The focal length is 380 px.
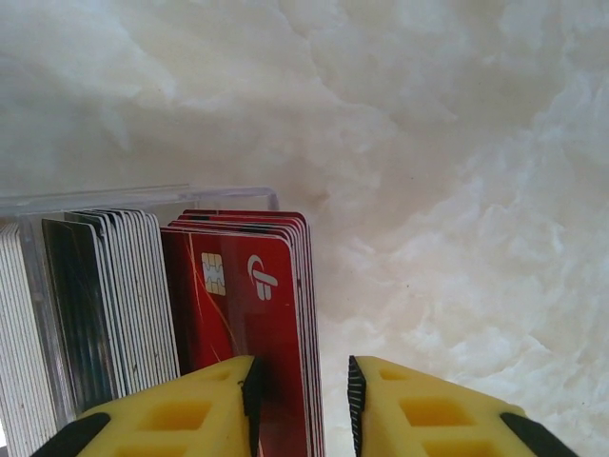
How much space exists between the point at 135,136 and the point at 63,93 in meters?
0.03

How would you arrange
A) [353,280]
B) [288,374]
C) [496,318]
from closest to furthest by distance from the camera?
1. [288,374]
2. [353,280]
3. [496,318]

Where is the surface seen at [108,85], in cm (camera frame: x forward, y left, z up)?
(14.4, 7.6, 5.7)

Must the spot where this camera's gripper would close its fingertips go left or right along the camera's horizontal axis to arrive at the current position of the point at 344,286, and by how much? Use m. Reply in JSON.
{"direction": "right", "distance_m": 0.019}

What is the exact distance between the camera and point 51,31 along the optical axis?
137mm

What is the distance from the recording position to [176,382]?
0.247 feet

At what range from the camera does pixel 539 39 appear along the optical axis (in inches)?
7.54

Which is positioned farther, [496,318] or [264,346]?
[496,318]

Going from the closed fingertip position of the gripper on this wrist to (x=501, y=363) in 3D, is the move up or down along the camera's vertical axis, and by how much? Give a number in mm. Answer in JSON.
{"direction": "down", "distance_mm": 40}

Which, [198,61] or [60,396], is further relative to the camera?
[198,61]

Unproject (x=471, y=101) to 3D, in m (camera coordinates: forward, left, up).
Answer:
(0.186, -0.083, 0.066)

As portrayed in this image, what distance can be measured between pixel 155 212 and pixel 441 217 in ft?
0.45

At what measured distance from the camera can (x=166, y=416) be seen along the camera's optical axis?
0.07 meters

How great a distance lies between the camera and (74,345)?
102mm

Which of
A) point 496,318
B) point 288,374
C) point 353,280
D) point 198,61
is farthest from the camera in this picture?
point 496,318

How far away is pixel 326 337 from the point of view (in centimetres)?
18.3

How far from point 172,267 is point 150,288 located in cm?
1.4

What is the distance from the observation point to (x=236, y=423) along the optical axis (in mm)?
69

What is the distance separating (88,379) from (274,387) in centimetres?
5.1

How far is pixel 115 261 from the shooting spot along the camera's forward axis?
0.09 metres

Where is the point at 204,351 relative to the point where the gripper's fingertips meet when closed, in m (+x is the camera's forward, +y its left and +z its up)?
(0.013, 0.029, 0.002)

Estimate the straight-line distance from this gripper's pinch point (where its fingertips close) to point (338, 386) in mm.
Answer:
104

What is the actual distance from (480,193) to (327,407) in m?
0.14

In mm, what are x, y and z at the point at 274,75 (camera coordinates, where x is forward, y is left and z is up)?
(160, 13, 67)

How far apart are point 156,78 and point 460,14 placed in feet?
0.47

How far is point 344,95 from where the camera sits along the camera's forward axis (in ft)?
0.55

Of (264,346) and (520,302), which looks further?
(520,302)
